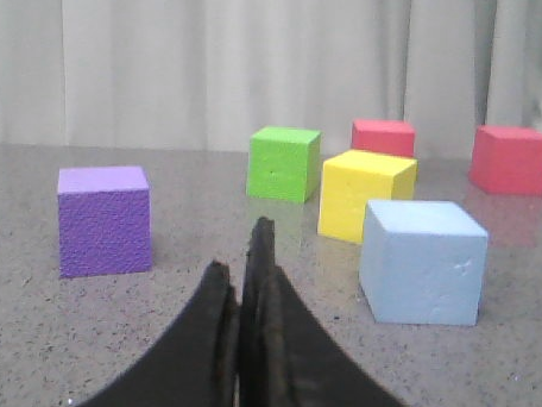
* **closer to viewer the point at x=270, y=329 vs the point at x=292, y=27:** The point at x=270, y=329
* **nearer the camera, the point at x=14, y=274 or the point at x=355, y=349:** The point at x=355, y=349
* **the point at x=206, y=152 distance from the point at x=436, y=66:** 31 cm
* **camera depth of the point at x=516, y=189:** 63 cm
